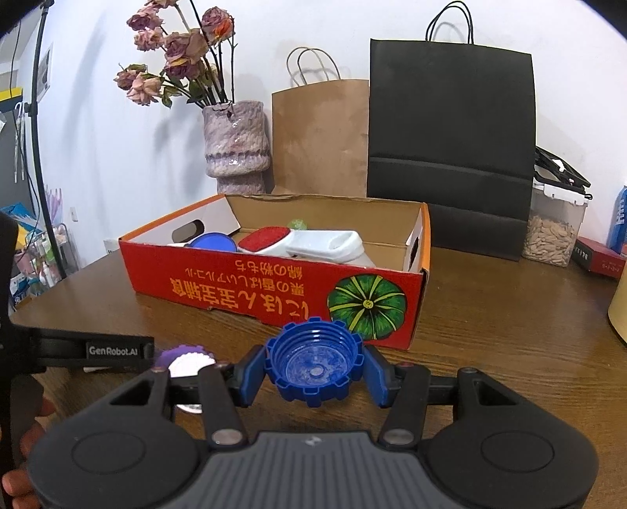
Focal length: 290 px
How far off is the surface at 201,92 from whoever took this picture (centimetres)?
45.7 cm

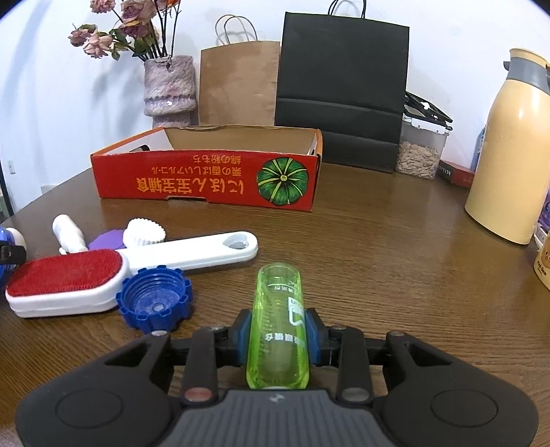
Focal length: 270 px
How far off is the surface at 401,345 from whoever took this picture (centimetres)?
7.6 cm

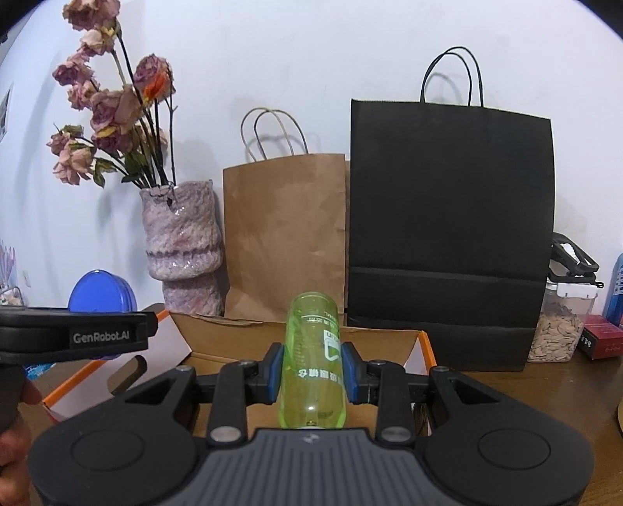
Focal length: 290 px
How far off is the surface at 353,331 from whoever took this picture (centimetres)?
31.0 cm

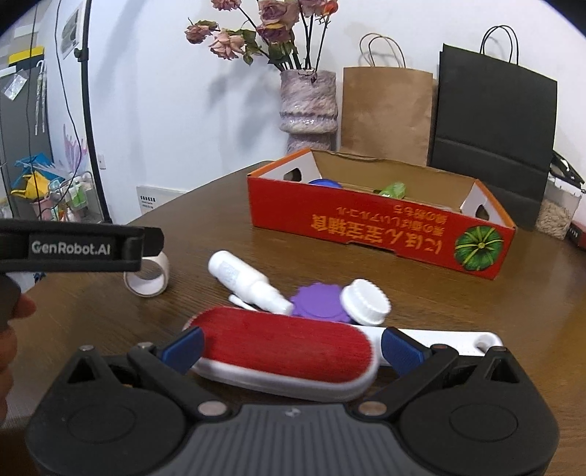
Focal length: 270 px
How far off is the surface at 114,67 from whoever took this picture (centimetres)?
80.1 cm

